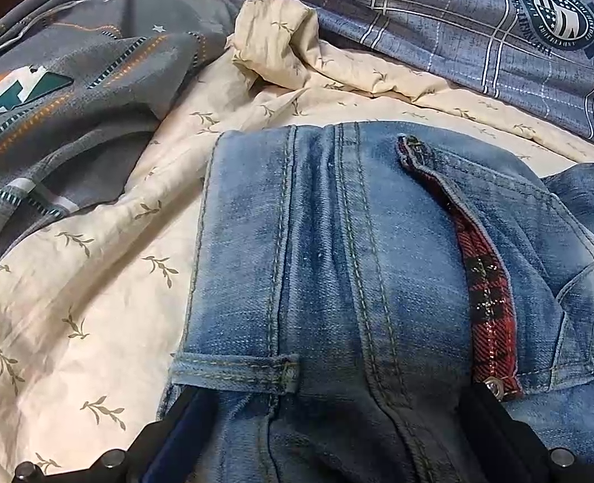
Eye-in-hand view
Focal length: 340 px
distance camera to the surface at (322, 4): 35.0 centimeters
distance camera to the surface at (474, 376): 9.1 centimeters
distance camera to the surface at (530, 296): 10.2 centimeters
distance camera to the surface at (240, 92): 28.2 centimeters
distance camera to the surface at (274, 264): 10.8 centimeters
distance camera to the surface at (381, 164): 12.7 centimeters
